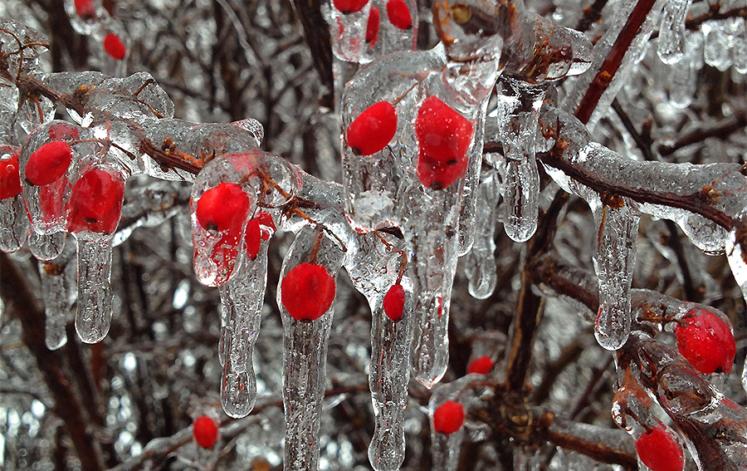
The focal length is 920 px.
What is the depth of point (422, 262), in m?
0.133
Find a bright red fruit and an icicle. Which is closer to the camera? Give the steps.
Bright red fruit: pixel (441, 144), depth ≈ 12.6 cm
Icicle: pixel (614, 269), depth ≈ 16.9 cm
Comparison: 12.6 < 16.9
Closer to the camera: bright red fruit
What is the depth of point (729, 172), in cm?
14.5
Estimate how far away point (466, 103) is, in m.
0.127
